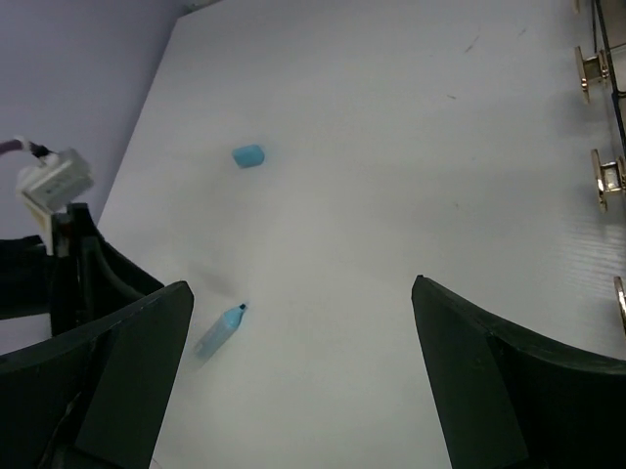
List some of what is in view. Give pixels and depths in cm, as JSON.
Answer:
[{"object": "stick", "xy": [220, 331], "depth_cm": 43.1}]

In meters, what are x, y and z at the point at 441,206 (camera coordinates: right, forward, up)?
(0.106, 0.325, 0.026)

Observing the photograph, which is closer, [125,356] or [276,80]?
[125,356]

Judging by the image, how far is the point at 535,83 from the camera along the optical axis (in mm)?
307

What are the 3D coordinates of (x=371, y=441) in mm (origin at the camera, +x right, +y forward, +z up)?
(44, 302, -161)

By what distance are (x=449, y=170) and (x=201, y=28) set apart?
2.000 feet

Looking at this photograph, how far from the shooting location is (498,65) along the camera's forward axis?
0.331 m

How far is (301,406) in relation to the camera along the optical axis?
1.143 ft

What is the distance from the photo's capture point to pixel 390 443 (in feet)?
0.959

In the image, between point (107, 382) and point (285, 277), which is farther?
point (285, 277)

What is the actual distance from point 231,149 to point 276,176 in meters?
0.114

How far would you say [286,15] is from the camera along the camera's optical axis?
1.832 ft

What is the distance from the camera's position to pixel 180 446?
0.426m

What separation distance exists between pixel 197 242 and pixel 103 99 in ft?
1.369

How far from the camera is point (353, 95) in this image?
42.5 centimetres

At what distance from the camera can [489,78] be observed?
0.332 metres

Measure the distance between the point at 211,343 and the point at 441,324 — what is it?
0.370 meters
